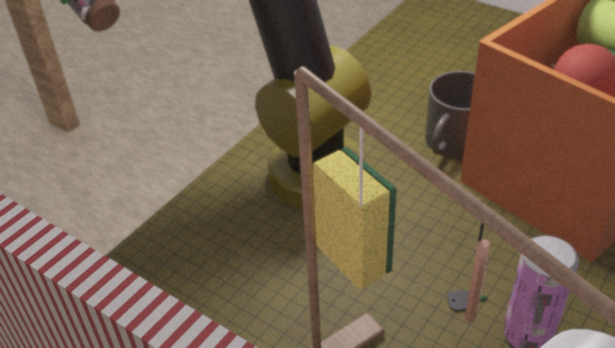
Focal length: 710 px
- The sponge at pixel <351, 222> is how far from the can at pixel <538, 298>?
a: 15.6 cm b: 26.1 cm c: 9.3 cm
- b
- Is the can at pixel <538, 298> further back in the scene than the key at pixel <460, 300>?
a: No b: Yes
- a
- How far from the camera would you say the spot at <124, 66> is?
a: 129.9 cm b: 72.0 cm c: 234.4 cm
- c
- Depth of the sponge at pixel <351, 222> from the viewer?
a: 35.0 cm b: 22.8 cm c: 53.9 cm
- c
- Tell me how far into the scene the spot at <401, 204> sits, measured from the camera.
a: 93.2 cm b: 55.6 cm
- a
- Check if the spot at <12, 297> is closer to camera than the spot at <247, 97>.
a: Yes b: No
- a
